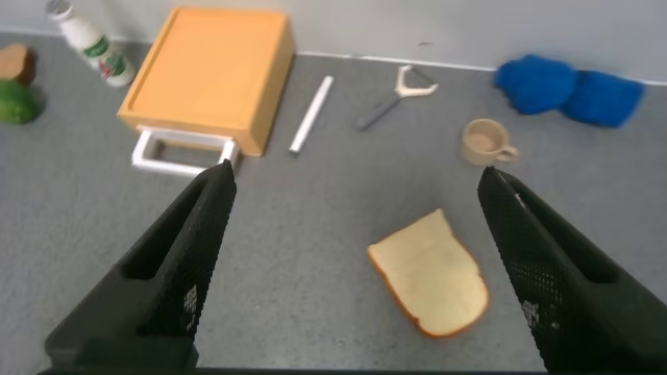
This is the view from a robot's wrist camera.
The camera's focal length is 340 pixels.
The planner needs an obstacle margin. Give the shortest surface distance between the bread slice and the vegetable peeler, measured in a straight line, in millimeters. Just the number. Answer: 157
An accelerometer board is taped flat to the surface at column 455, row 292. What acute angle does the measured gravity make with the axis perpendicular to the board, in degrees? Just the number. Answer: 1
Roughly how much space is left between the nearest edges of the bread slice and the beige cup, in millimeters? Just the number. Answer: 84
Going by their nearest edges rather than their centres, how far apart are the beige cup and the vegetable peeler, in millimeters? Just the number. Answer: 87
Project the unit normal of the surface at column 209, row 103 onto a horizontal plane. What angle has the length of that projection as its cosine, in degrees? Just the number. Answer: 89
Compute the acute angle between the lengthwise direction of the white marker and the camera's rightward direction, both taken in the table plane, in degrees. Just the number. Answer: 69
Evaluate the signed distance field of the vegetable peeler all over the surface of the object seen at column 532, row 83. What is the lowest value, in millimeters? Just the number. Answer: 81
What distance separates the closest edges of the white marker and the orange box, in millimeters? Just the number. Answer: 35
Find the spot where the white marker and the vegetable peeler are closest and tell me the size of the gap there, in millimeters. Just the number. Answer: 59
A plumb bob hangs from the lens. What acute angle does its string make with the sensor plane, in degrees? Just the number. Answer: 66
